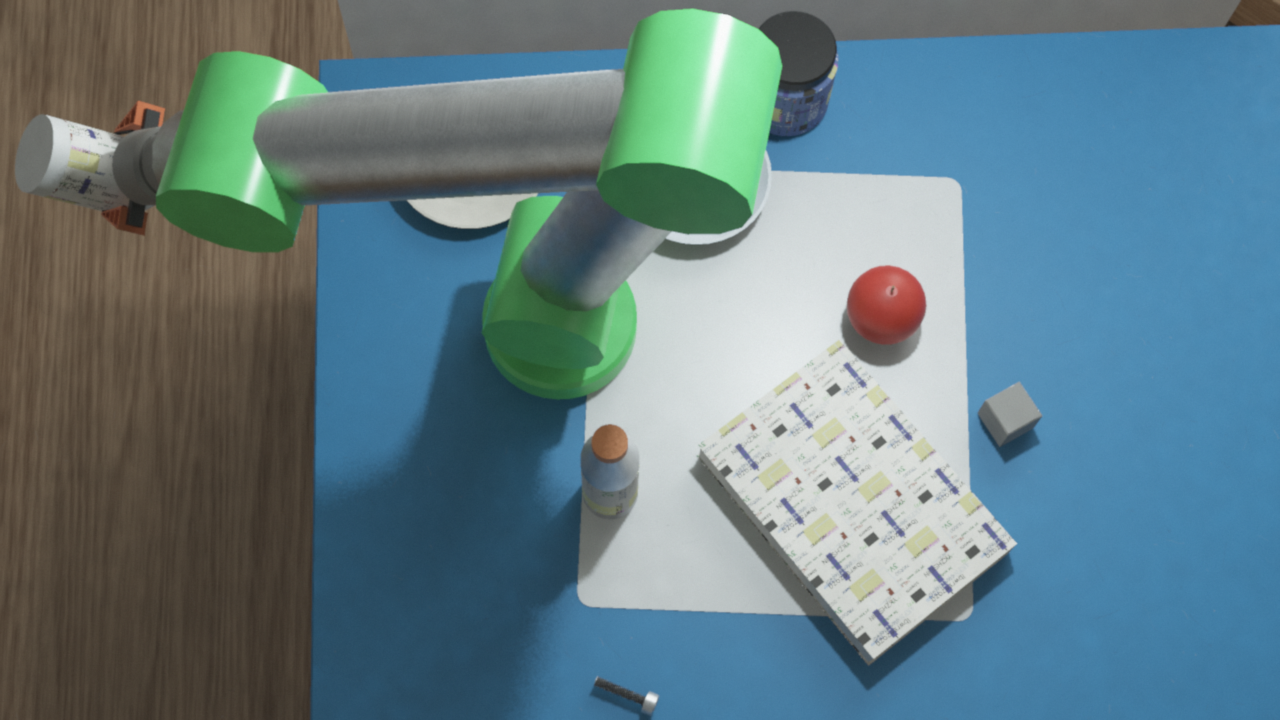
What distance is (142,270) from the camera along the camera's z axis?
2.504 metres

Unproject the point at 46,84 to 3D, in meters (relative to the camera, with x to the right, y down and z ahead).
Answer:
(-0.865, -0.402, 2.601)

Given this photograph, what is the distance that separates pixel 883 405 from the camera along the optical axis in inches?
63.06

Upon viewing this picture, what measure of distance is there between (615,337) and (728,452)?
0.148 meters

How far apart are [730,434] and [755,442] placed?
23 millimetres

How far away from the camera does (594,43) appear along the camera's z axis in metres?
2.104

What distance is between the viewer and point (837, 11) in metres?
2.063

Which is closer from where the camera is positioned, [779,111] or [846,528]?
[846,528]

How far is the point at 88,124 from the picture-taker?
101.57 inches

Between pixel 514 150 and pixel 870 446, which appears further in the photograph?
pixel 870 446

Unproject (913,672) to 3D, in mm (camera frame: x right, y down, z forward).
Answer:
(238, 272, 1555)

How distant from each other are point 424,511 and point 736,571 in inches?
11.17

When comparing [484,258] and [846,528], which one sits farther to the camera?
[484,258]

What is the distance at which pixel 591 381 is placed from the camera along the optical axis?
1.607 meters

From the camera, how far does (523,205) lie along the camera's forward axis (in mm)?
1542

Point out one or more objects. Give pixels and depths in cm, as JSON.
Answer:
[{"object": "cube", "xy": [1009, 414], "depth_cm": 159.7}, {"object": "jar", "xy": [801, 70], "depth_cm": 163.7}]

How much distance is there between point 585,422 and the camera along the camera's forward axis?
162.8cm

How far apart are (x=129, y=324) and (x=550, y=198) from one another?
3.753 ft
